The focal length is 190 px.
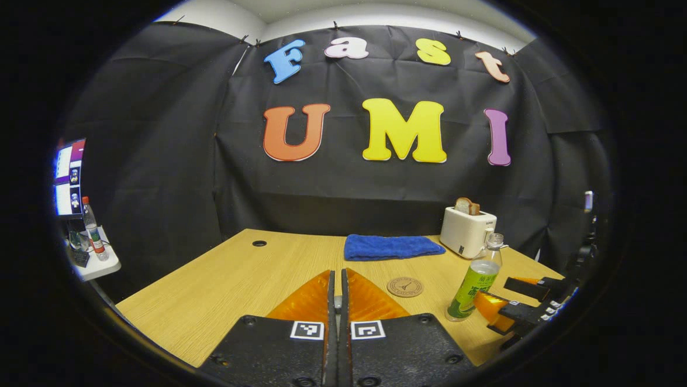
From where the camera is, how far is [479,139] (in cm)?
60.7

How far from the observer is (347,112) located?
71.0cm

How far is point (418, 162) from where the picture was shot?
2.202ft

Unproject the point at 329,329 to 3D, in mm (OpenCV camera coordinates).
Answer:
(-6, 73, 66)

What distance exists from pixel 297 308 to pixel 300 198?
0.669 meters

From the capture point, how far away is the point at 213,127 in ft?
2.324

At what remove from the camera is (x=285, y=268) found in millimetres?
458

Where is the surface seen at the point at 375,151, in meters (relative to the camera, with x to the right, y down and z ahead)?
(0.123, -0.184, 0.698)

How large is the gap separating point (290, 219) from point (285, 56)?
0.998 meters

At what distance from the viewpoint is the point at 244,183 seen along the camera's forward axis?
75.9cm

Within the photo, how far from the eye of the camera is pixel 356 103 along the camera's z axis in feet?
2.288

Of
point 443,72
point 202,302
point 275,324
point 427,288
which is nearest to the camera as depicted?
point 275,324

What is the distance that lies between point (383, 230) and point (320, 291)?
63.5 centimetres

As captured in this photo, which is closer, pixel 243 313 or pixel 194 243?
pixel 243 313

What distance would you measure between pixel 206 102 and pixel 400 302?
1.145 meters

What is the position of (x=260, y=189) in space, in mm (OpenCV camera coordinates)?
(-357, -21, 750)

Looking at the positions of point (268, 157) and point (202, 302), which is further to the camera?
point (268, 157)

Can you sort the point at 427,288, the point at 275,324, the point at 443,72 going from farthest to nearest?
1. the point at 443,72
2. the point at 427,288
3. the point at 275,324

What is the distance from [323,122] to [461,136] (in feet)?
1.919

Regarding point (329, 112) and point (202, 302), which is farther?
point (329, 112)

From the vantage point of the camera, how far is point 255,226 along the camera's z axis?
0.786 meters

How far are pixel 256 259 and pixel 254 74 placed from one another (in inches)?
40.75

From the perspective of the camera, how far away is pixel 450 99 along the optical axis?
2.042 feet
